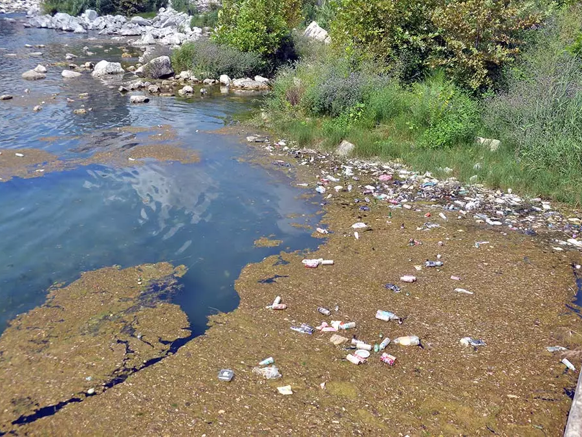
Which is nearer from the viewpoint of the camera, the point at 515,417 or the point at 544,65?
the point at 515,417

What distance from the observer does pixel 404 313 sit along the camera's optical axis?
16.3 feet

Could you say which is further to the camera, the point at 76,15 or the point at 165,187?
the point at 76,15

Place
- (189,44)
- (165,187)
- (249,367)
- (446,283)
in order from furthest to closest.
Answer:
(189,44), (165,187), (446,283), (249,367)

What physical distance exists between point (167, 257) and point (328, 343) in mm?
2444

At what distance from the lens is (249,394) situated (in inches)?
153

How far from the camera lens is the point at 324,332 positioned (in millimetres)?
4678

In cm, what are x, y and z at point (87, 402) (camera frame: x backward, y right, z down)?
(-382, -148, 133)

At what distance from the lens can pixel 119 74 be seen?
57.8 feet

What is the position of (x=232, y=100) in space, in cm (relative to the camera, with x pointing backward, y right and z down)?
(-1494, -166, -336)

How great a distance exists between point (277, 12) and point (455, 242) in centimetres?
1375

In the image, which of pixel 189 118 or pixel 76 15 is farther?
pixel 76 15

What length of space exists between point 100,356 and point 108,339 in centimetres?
25

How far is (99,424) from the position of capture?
3607 mm

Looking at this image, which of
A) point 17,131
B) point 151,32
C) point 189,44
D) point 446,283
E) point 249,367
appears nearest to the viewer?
point 249,367

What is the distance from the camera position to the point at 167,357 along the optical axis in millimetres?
4334

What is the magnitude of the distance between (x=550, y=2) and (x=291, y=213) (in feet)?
33.7

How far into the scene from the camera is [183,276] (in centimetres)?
572

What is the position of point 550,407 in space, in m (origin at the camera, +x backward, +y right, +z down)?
(-3.80, 1.87, 1.36)

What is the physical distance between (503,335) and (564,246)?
7.67 ft

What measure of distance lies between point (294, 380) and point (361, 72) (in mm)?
8342

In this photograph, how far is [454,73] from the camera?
1065cm

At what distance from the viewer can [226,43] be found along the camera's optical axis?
705 inches
